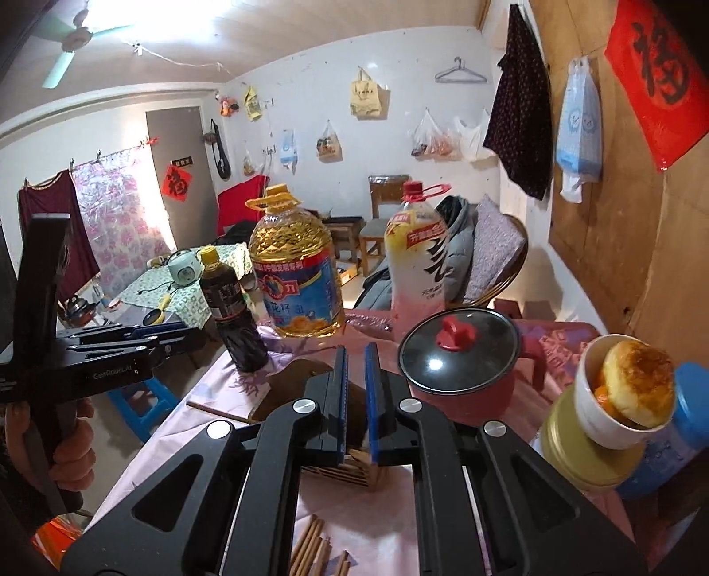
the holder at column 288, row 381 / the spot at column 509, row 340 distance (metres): 0.28
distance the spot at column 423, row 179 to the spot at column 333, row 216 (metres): 0.93
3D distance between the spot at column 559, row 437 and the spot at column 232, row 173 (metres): 3.34
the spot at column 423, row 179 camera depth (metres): 2.22
